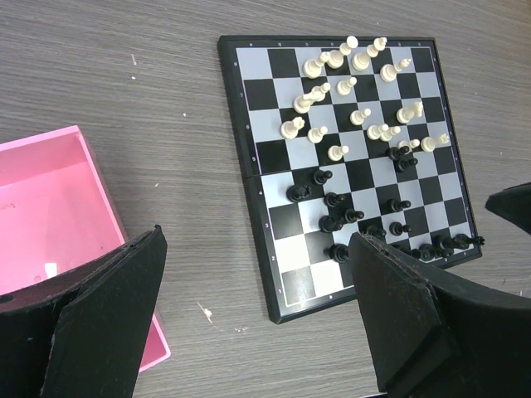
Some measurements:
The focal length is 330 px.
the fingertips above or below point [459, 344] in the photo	above
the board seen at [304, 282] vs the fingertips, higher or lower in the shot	lower
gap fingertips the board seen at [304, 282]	18 centimeters
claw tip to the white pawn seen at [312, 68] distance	25 centimeters
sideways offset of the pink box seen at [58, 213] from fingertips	17 centimeters left
